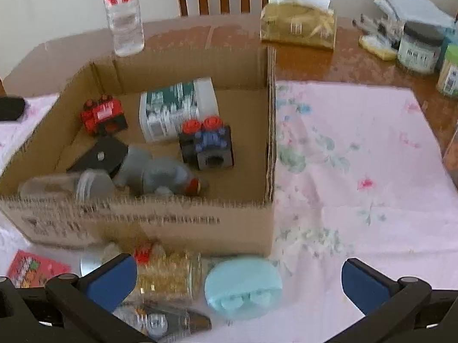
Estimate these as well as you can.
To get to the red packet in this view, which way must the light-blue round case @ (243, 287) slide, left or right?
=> left
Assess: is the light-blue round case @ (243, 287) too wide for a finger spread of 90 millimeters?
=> no
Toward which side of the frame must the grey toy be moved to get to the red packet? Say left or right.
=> left
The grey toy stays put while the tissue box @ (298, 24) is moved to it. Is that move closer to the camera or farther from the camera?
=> closer
